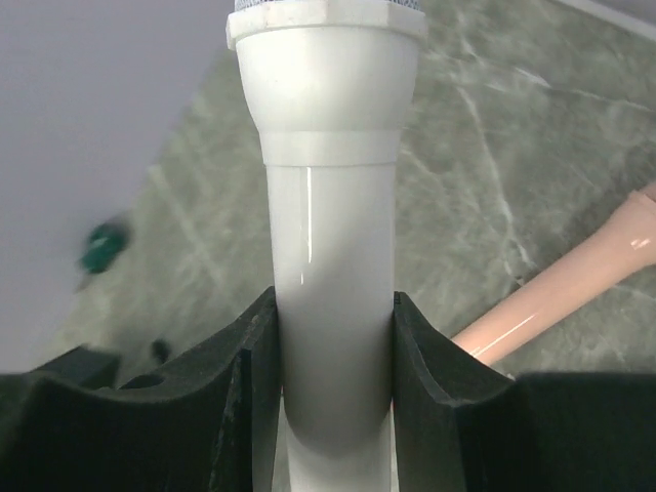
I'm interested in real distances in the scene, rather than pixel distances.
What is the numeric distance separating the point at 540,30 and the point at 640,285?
0.696 ft

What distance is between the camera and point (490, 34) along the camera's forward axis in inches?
14.22

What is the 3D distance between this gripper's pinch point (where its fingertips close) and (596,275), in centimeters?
21.6

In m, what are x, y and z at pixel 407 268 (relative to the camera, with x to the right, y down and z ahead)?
(0.067, 0.019, 0.372)

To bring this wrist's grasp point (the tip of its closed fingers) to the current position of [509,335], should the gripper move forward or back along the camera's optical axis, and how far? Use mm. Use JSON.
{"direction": "forward", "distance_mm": 162}

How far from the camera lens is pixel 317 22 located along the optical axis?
91mm

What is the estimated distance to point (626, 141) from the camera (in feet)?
1.01

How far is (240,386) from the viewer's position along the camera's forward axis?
85 millimetres

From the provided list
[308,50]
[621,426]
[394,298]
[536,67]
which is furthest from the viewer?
[536,67]

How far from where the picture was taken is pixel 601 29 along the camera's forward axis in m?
0.32

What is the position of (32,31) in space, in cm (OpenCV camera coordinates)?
(-23.0, -16.7, 35.8)

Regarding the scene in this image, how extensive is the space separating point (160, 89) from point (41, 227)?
185 mm

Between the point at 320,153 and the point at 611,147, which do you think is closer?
the point at 320,153

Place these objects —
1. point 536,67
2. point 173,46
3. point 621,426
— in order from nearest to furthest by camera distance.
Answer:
point 621,426
point 536,67
point 173,46

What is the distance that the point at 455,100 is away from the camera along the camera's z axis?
0.37 metres

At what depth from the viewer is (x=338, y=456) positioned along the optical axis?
125 mm

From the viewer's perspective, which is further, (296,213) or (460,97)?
(460,97)

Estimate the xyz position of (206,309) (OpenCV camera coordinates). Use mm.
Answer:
(-122, 64, 460)

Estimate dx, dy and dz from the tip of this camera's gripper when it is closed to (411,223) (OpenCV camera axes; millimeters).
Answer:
(67, -37, 225)

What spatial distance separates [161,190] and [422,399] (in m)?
0.49

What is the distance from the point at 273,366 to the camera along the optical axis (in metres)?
0.12

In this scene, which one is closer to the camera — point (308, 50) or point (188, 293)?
point (308, 50)

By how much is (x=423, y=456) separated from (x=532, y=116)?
0.34 m

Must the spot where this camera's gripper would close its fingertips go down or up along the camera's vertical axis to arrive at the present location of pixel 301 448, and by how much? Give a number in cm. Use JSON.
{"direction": "down", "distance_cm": 4.0}

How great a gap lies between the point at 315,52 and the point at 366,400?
0.09 meters

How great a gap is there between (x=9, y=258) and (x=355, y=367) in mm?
476

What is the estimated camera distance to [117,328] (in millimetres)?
510
